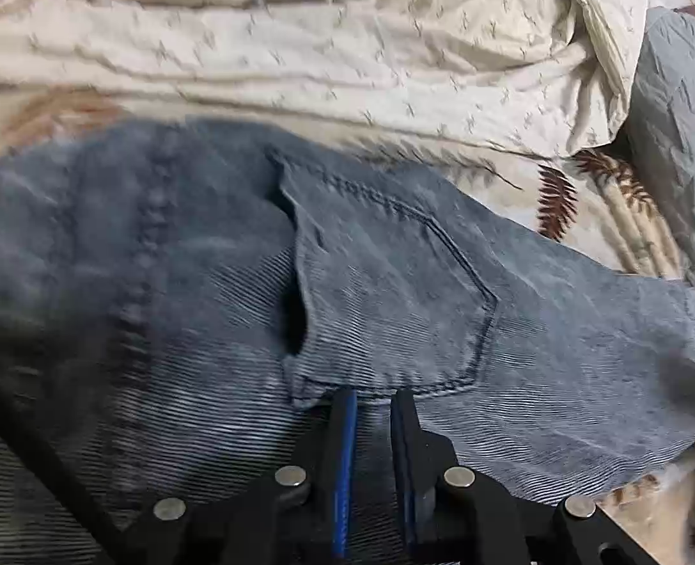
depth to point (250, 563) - 5 cm
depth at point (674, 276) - 39 cm
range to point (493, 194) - 33 cm
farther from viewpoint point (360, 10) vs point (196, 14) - Point (360, 10)
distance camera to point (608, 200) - 45 cm
